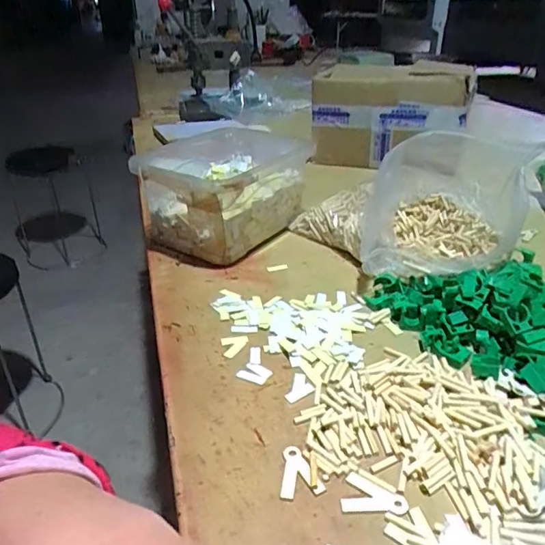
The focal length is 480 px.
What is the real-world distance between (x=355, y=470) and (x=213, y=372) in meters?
0.162

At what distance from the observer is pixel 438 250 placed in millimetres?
585

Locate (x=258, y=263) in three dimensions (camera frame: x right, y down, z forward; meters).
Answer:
(-0.019, -0.012, 0.641)

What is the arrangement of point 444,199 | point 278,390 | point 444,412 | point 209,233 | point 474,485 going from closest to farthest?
point 474,485 → point 444,412 → point 278,390 → point 209,233 → point 444,199

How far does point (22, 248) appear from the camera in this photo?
83.75 inches

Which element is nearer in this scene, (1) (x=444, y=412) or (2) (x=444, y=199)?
(1) (x=444, y=412)

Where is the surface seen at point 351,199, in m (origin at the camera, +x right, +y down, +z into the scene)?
(0.115, -0.106, 0.704)

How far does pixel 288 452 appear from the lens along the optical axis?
38.0 centimetres

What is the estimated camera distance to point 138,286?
1766 mm

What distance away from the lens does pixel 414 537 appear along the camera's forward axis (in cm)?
31.7

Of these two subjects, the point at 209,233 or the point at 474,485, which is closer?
the point at 474,485

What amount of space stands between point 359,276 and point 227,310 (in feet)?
0.590

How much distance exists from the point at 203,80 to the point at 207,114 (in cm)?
11.6

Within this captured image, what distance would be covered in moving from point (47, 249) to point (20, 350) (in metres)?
0.677

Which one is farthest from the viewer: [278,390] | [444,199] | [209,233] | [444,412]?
[444,199]

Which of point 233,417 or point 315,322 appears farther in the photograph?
point 315,322

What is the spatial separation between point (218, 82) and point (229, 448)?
1262 mm

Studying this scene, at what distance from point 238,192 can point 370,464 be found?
34.8 cm

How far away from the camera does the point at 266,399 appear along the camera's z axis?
432 mm

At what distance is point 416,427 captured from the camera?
38.7 centimetres

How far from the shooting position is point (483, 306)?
481 millimetres

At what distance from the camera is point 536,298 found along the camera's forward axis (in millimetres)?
462

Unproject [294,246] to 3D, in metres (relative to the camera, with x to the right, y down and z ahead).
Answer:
(0.031, -0.037, 0.686)
